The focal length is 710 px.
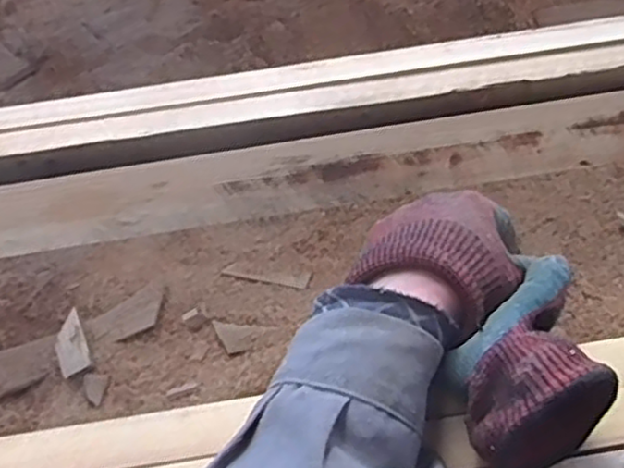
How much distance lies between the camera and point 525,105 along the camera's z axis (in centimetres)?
51.4

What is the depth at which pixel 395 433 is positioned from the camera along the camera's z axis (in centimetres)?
35.3

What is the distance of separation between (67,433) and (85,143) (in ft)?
0.706

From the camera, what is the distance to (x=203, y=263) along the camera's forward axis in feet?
3.481

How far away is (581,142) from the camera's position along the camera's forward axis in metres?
0.509

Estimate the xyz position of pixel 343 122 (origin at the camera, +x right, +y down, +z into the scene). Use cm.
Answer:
(2.4, -8.4, 53.5)

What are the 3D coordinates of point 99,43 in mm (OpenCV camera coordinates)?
(-371, -334, 1294)

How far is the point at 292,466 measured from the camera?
32.1 centimetres

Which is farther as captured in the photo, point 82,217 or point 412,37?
point 412,37

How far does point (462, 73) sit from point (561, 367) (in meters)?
0.266

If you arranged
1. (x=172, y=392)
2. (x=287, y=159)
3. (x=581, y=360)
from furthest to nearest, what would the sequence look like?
(x=172, y=392)
(x=287, y=159)
(x=581, y=360)

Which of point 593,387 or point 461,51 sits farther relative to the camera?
point 461,51

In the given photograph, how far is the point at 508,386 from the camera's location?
35.3cm

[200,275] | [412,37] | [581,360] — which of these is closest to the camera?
[581,360]

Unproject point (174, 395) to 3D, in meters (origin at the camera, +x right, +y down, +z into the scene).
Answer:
(-0.178, 0.210, 0.942)

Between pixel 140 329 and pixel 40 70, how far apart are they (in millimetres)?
525

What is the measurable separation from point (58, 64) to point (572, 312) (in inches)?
36.71

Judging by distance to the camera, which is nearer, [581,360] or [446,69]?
[581,360]

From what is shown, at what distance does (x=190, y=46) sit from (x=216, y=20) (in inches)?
2.73

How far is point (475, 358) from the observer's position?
370 millimetres

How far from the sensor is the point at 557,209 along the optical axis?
105.2cm

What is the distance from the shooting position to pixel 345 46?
1219 mm

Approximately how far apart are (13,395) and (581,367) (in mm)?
849
